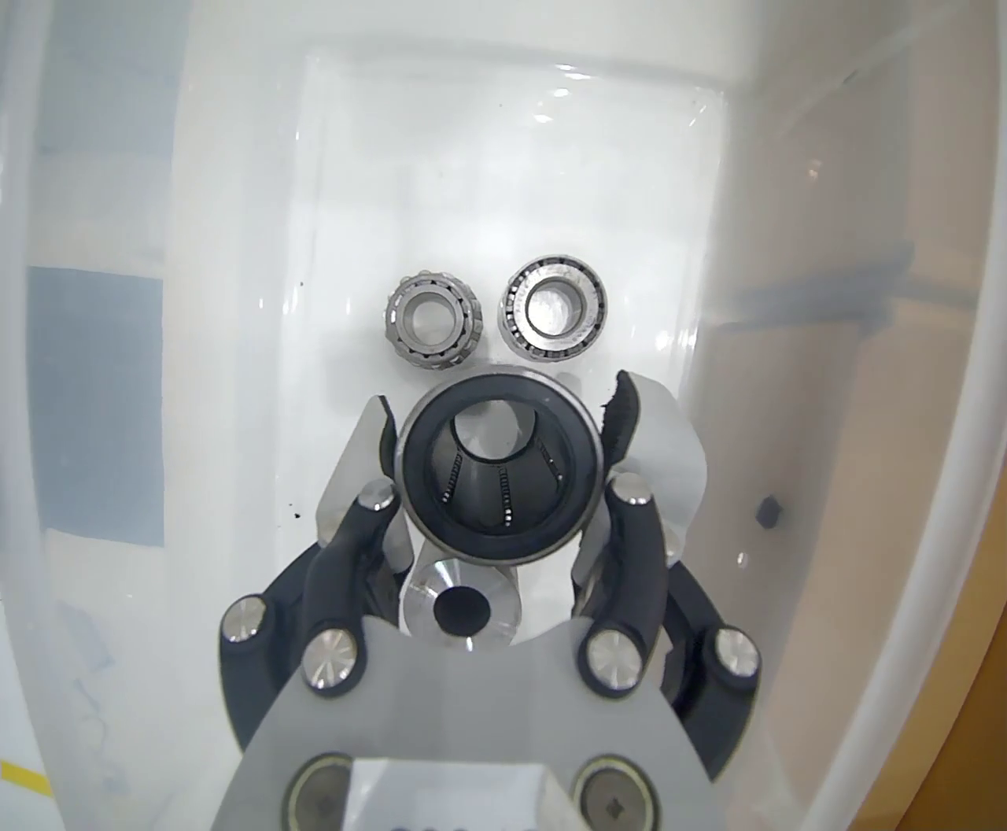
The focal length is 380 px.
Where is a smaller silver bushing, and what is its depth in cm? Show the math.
Position in the image: (431, 315)
Edges: (385, 319), (481, 319)
Size in the image = 481 − 385 = 96 px
True size ≈ 3.6 cm
Distance from the camera = focal length × true size ÷ size in the image = 380 × 3.6 ÷ 96 = 14.2 cm
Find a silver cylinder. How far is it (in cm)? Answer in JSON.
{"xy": [456, 604], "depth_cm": 11.8}
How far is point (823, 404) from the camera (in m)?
0.09
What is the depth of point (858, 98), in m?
0.09
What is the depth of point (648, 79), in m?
0.14
